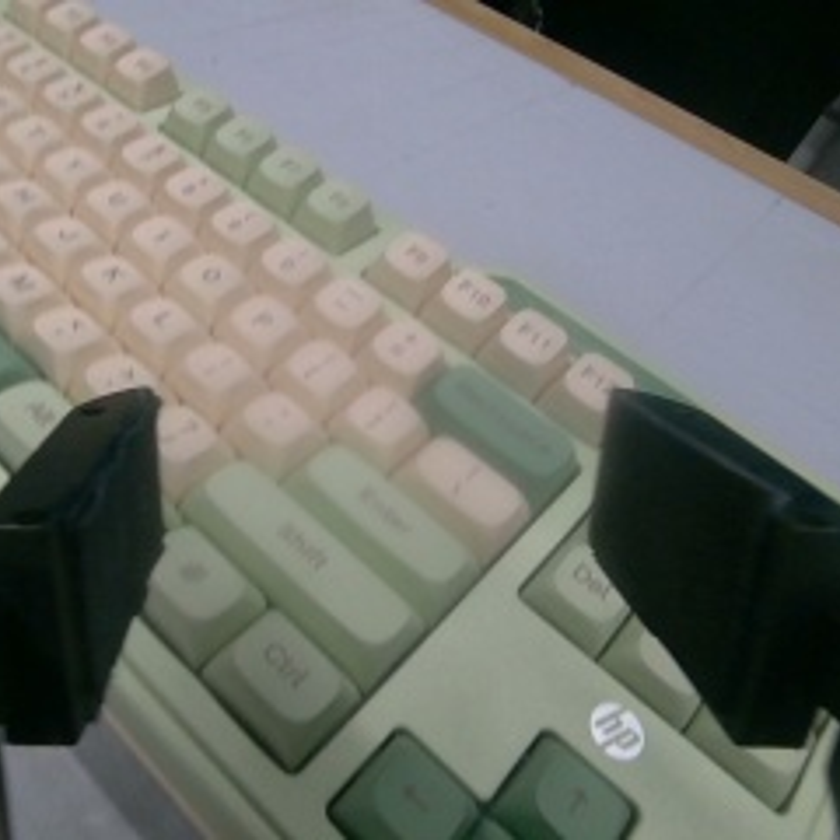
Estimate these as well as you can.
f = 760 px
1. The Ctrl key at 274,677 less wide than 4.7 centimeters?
yes
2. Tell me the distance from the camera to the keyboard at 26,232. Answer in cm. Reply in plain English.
19.2 centimeters, roughly.
